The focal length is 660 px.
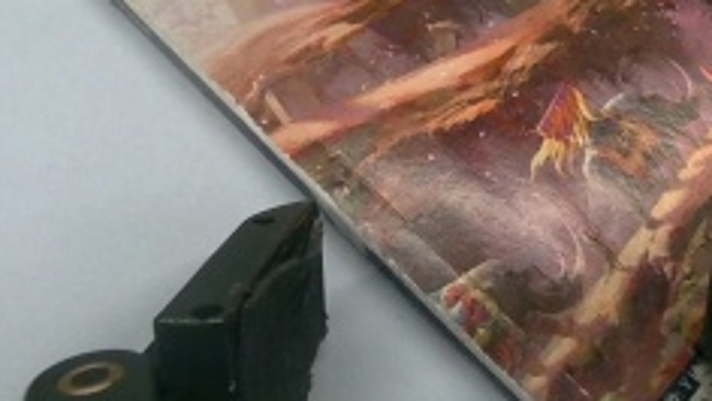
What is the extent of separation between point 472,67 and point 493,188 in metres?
0.028

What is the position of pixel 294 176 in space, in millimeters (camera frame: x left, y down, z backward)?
(11, -4, -124)

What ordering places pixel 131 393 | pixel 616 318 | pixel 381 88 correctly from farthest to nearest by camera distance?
pixel 381 88, pixel 616 318, pixel 131 393

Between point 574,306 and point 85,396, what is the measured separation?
0.247ft

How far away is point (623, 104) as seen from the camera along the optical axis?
128mm

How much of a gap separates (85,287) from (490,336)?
6.6cm

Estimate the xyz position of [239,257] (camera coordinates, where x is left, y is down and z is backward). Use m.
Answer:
(0.013, 0.007, -0.079)

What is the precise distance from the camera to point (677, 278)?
103 millimetres

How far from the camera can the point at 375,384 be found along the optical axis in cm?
10.4

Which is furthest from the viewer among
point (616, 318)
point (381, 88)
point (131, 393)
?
point (381, 88)

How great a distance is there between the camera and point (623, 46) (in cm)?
13.6

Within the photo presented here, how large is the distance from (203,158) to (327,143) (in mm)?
23

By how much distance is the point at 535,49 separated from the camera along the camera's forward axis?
135 millimetres

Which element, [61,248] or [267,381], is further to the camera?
[61,248]

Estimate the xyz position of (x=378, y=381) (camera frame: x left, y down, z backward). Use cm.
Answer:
(-0.4, 2.9, -10.4)

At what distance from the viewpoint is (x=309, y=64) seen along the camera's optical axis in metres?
0.136

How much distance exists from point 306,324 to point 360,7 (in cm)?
8.1

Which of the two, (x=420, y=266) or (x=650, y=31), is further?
(x=650, y=31)

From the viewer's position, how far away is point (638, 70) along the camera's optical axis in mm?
132

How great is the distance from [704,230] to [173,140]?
98 millimetres

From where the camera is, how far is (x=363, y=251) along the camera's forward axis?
0.116m

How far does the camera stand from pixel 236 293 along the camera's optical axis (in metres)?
0.071
